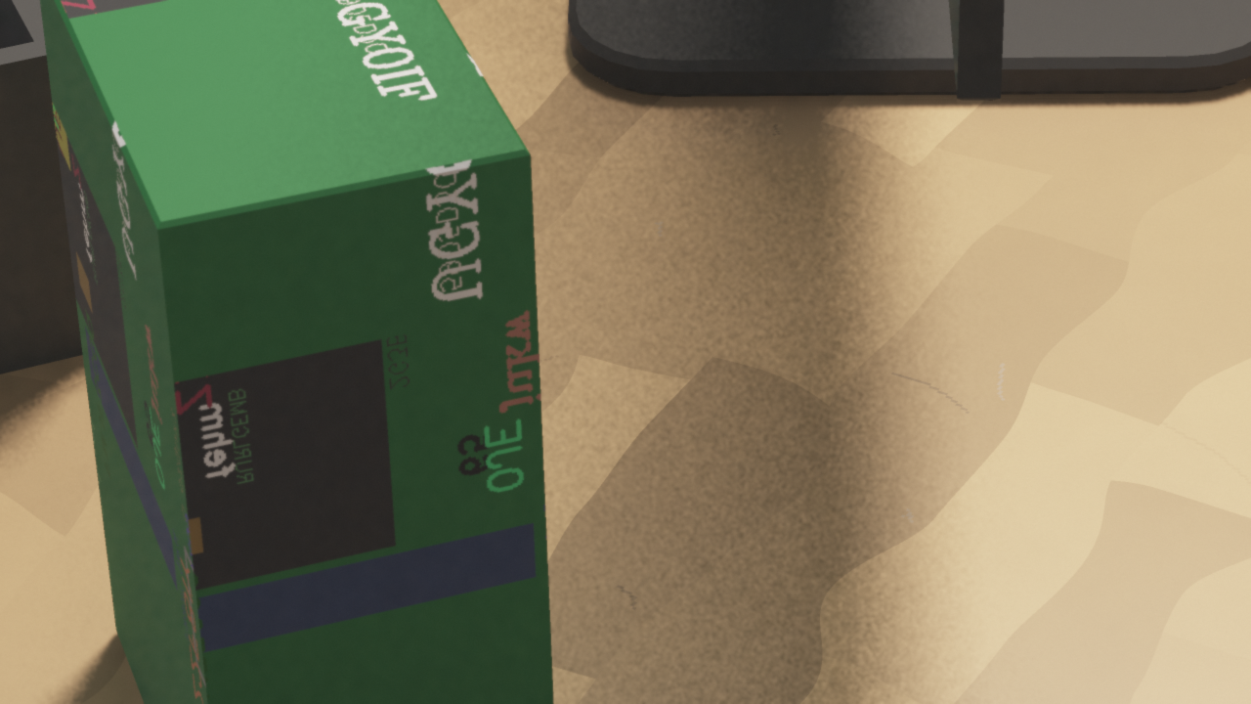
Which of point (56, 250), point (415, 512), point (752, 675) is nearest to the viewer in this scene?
point (415, 512)

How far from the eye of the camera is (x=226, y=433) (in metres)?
0.666

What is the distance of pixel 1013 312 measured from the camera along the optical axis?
88.2 cm

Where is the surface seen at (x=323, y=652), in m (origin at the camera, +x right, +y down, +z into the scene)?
(-0.052, 0.051, 0.698)

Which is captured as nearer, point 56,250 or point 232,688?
point 232,688

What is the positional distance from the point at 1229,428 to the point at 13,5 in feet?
0.879

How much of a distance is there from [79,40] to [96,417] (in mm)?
98

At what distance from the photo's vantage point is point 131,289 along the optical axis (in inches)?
26.81

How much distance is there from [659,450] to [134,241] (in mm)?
202

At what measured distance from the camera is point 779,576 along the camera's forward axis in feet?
2.653

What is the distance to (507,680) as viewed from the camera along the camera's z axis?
0.715 m

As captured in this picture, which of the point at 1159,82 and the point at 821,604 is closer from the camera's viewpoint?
the point at 821,604

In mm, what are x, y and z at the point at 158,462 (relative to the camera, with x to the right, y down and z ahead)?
(-79, 19, 692)

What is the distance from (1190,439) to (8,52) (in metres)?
0.256

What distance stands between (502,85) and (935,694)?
0.794ft

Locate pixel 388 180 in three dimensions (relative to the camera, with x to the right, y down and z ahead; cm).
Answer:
(-3.8, -2.7, 64.9)

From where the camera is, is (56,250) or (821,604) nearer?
(821,604)

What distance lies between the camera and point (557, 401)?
0.859 metres

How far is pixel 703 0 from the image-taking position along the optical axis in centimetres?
97.4

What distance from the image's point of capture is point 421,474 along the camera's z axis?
0.683 metres

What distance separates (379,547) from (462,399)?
0.031m

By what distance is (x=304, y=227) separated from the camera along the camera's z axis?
648 millimetres

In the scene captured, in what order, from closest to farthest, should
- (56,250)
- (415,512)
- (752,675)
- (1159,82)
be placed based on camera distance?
1. (415,512)
2. (752,675)
3. (56,250)
4. (1159,82)
